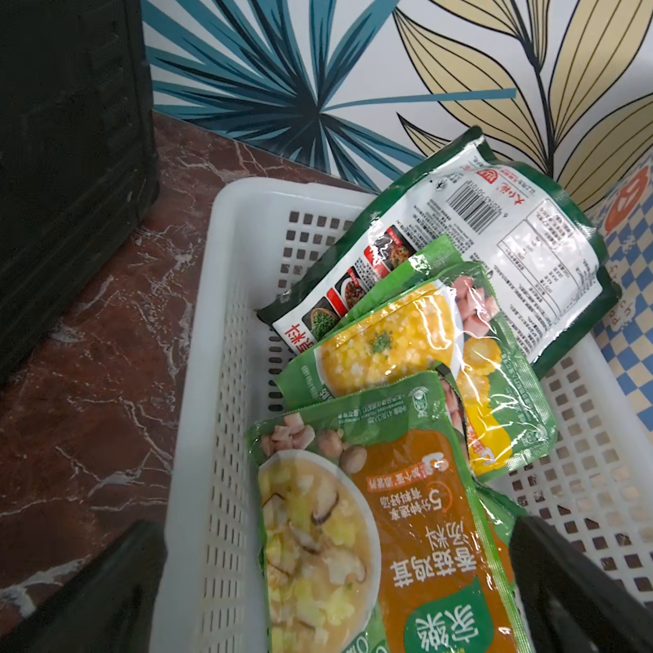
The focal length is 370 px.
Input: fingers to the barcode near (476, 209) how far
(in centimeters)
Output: 22 centimeters.
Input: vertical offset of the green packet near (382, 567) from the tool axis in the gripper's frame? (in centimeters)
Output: Down by 10 centimeters.
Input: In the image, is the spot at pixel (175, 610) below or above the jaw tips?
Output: Below.
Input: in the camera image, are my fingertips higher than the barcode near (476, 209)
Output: No.
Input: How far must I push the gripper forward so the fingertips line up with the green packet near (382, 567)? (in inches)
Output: 2 inches.
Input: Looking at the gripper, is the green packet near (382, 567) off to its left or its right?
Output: Right.
